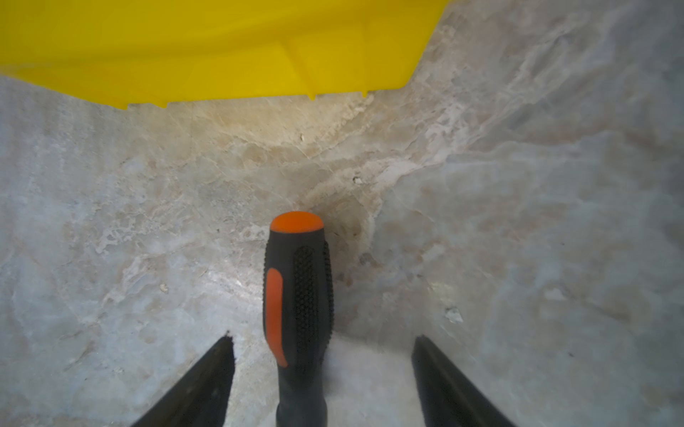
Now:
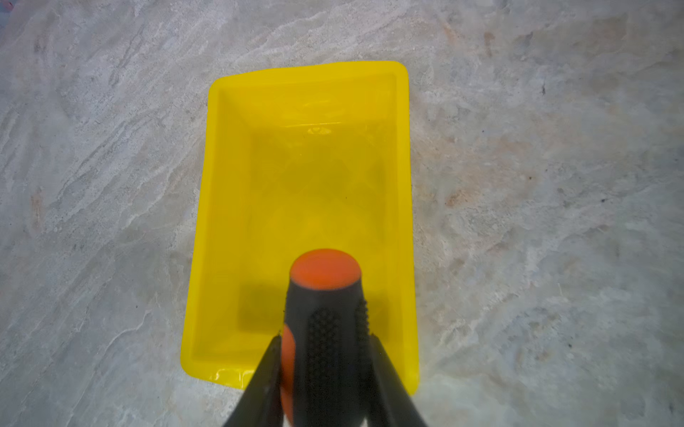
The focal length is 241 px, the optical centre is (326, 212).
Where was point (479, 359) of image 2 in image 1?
[604, 95]
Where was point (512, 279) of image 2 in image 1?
out of view
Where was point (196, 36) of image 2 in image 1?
out of view
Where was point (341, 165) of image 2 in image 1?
out of view
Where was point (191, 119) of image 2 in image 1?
out of view
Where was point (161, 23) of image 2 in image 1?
out of view
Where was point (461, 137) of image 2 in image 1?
out of view
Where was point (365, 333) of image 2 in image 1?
on the gripper
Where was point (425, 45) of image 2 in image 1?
out of view
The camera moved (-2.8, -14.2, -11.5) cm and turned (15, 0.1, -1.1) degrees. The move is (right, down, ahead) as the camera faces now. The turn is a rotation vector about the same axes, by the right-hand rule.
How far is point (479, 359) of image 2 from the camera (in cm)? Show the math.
Same point in image 1: (604, 95)
Lens distortion: small, but non-square pixels can throw off triangulation
Estimated depth: about 22.0 cm
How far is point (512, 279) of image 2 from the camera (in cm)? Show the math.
Same point in image 1: out of view, so can't triangulate
Estimated depth: about 22.6 cm
